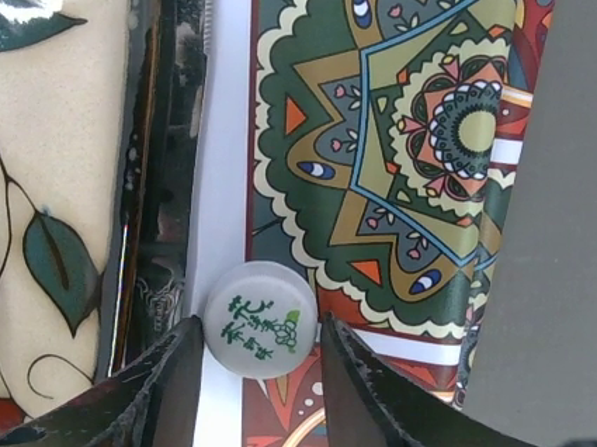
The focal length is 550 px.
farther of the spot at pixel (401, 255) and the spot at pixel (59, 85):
spot at pixel (401, 255)
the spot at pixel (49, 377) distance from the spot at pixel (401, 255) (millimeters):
93
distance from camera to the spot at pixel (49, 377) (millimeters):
132
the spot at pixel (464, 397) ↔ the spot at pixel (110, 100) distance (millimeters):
125
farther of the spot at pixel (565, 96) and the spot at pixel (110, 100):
spot at pixel (565, 96)
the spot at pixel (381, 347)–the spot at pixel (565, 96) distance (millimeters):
81
